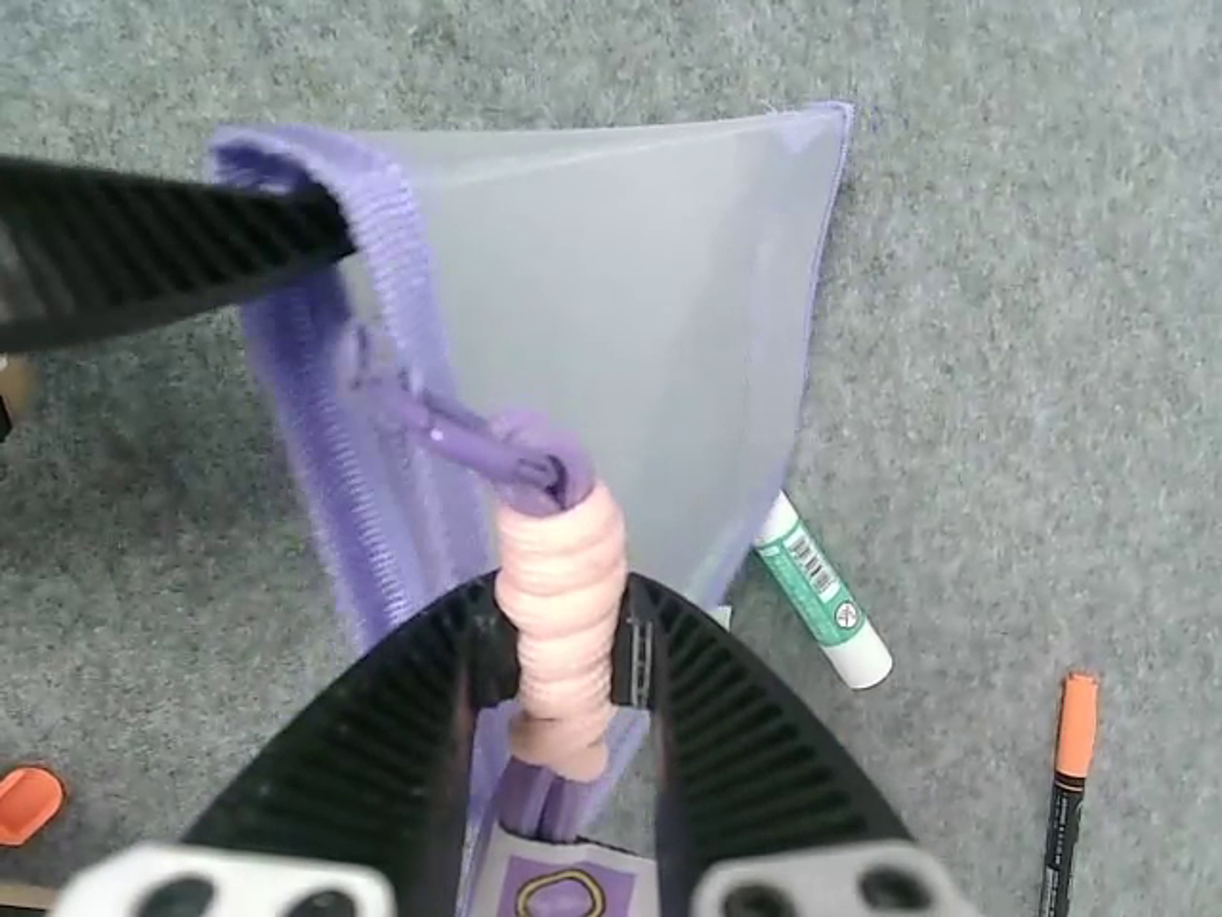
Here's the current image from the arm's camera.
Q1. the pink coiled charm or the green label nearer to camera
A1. the pink coiled charm

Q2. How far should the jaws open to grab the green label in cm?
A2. roughly 1.9 centimeters

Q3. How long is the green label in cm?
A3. roughly 4.6 centimeters

